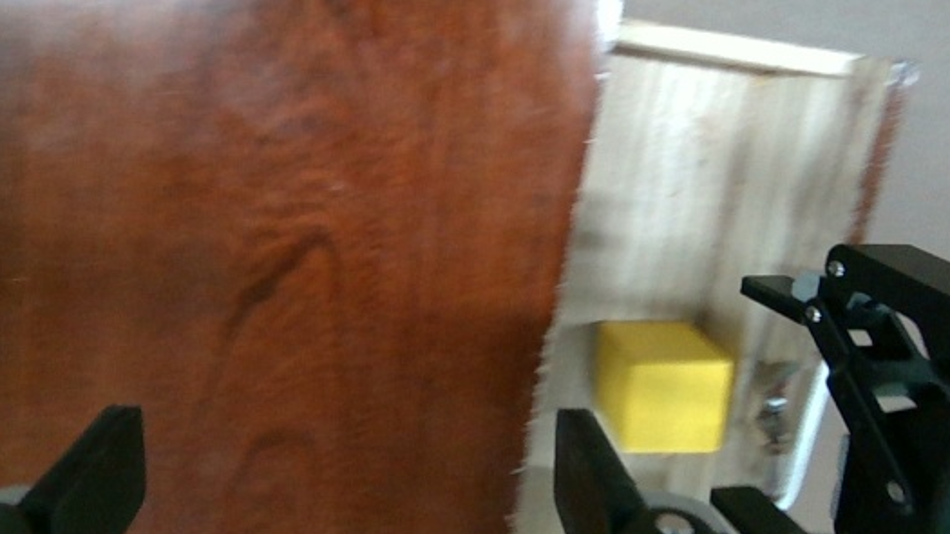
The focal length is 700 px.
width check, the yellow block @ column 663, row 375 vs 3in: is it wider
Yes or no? no
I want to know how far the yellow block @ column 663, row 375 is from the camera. 33.3cm
